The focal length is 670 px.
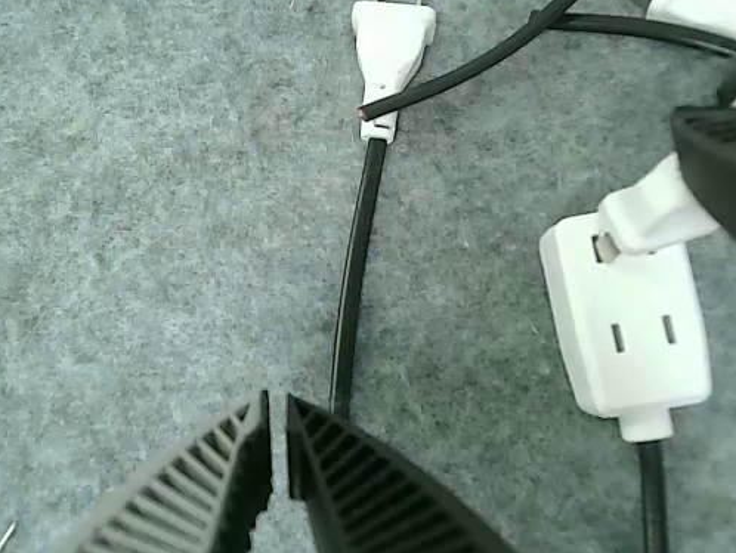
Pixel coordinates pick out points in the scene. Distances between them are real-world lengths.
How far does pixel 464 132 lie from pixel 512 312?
0.054m

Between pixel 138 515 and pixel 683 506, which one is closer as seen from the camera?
pixel 138 515

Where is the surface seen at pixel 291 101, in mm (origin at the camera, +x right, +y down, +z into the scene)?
(-23, -52, 200)

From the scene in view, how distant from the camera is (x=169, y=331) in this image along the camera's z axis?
0.605 feet

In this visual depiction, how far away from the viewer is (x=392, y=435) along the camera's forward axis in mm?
176

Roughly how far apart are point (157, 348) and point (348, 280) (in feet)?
0.186

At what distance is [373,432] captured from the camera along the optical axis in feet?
0.577

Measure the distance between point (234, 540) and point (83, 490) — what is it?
10.4 cm

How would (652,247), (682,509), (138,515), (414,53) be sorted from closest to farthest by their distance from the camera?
(138,515) < (652,247) < (682,509) < (414,53)

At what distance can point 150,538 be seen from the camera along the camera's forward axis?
0.272ft

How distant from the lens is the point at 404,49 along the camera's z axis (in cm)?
19.0

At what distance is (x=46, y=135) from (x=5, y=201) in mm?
24

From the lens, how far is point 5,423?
17.9 centimetres

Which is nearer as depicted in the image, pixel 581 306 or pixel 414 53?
pixel 581 306

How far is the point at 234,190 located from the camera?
7.63 inches

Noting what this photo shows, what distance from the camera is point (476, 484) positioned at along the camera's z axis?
0.564 feet

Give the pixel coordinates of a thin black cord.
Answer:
(358, 252)

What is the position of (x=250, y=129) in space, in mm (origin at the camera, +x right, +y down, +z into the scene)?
(-35, -44, 199)
